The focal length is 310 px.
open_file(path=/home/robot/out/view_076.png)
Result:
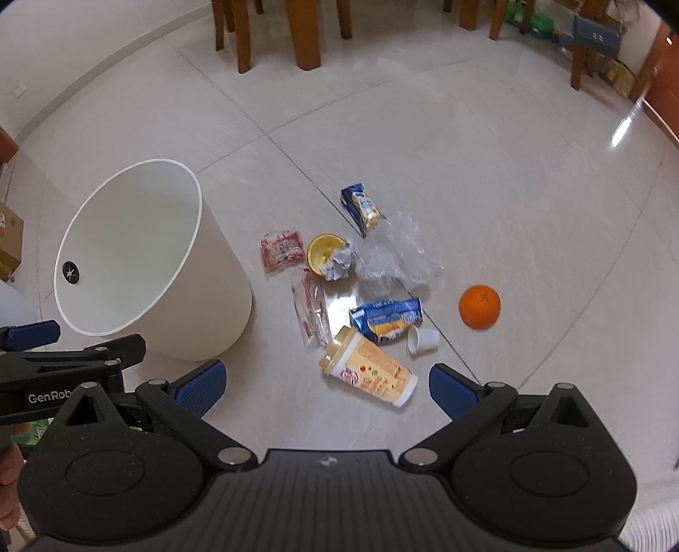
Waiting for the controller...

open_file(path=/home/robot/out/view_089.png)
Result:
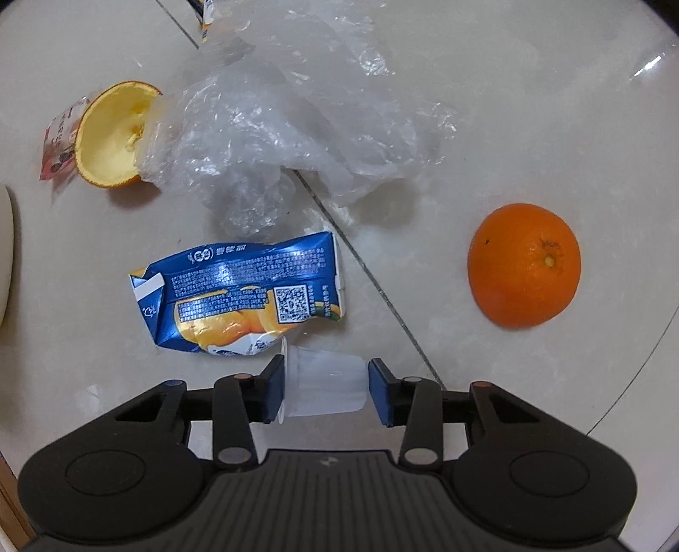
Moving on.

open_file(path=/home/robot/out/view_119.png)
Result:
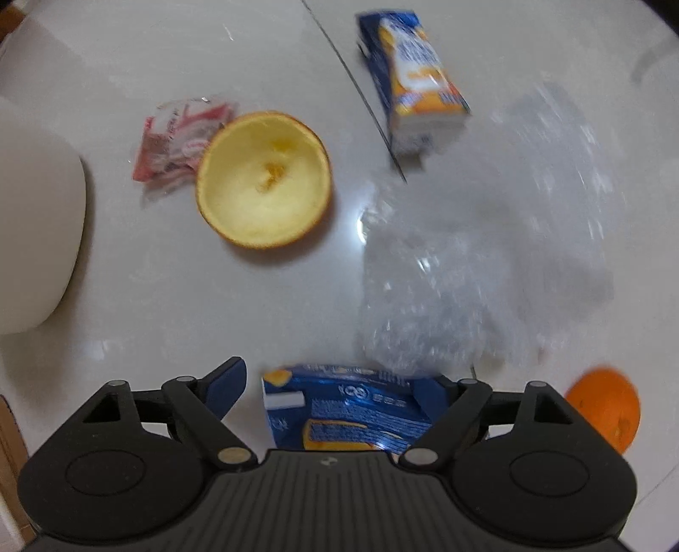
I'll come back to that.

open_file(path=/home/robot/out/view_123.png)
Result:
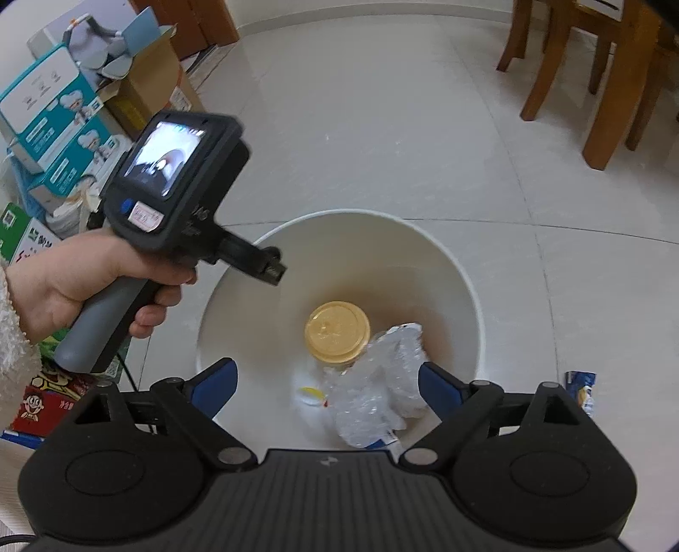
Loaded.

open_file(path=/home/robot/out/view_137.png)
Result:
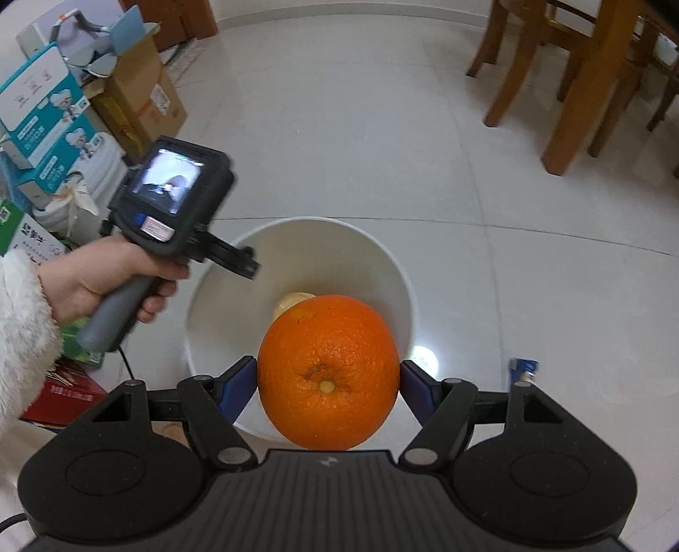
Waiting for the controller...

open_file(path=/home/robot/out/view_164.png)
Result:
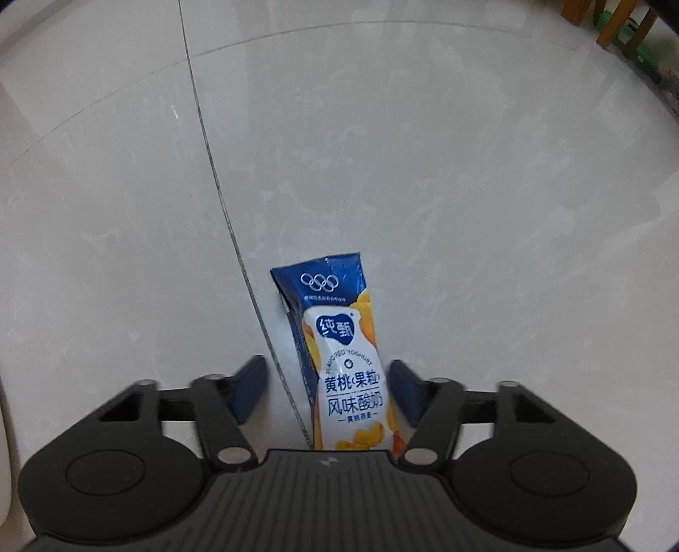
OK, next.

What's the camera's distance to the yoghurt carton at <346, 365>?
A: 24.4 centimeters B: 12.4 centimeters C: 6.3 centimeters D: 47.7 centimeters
B
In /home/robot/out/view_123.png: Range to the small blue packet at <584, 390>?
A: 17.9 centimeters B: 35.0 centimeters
B
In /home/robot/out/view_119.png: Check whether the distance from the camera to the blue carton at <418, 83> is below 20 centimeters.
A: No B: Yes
B
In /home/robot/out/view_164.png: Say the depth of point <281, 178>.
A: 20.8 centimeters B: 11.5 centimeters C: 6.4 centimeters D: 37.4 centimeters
A
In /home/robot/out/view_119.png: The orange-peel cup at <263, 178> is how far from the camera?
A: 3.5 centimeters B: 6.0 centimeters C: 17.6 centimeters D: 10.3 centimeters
C
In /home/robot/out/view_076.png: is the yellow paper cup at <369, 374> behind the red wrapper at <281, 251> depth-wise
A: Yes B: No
B
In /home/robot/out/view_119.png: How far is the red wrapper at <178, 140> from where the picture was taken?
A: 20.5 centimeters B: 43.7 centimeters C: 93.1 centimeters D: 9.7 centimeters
A
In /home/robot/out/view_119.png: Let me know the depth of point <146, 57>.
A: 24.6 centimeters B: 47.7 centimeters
A
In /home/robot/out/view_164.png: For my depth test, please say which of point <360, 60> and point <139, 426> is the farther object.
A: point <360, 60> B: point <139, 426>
A
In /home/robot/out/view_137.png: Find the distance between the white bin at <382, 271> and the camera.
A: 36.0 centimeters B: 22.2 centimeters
A
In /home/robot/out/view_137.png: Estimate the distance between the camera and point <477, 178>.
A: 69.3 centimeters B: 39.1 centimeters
A
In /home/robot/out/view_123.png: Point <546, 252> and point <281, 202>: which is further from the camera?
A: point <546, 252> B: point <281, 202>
B
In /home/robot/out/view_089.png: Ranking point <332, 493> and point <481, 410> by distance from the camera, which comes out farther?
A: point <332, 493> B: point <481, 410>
B
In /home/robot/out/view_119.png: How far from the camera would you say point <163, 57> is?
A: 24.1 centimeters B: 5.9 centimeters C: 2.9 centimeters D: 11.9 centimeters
A
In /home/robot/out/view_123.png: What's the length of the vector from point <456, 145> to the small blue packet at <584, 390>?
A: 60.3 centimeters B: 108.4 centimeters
A
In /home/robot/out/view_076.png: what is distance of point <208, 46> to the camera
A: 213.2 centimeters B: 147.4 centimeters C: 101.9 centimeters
C
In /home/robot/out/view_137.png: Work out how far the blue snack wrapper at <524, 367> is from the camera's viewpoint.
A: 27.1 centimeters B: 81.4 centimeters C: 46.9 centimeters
C
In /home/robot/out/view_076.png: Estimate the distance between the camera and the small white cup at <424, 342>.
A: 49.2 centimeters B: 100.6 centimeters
A
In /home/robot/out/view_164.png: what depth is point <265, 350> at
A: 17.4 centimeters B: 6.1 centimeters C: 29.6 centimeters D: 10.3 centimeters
A
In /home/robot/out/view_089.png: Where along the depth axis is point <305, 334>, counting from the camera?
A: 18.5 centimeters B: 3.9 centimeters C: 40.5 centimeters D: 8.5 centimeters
A
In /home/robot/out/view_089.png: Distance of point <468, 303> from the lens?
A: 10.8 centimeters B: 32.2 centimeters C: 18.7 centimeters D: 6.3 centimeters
C
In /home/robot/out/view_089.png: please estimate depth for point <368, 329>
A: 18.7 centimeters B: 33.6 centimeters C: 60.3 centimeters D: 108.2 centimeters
A
